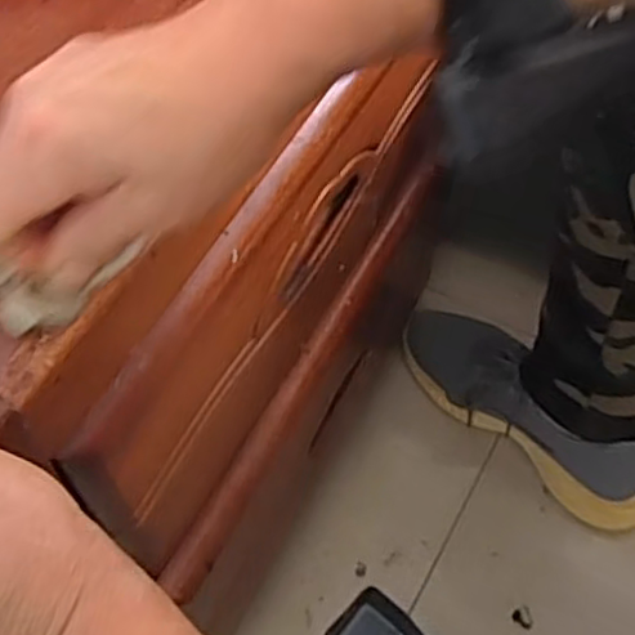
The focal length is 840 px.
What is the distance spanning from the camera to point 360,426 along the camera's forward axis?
81.5 cm

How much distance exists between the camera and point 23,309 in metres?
0.28

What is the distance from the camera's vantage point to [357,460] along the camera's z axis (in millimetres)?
801

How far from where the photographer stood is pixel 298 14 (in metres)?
0.24

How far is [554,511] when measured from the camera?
0.77m

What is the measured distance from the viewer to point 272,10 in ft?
0.80

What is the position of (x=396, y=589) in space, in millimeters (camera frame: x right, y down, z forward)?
(60, 217, 733)

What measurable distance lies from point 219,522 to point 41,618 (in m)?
0.26

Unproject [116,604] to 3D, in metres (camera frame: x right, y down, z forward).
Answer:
(-0.060, 0.083, 0.256)

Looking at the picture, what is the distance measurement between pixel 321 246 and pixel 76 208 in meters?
0.25

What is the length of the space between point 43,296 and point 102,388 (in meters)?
0.06

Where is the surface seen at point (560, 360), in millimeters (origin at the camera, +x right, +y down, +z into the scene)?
(174, 27, 644)

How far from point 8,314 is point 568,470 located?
575 millimetres

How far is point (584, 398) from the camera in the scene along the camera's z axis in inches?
25.88

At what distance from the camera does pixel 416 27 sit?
24.8 cm

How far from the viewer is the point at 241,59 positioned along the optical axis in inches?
9.60

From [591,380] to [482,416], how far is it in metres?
0.17
